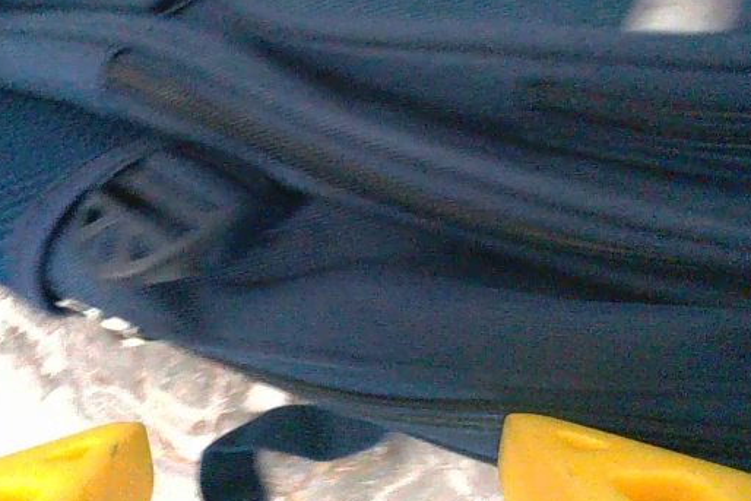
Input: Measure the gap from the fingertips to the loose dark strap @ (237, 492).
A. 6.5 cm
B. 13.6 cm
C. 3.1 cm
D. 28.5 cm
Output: B
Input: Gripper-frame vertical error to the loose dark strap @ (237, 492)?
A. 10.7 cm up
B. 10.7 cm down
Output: B
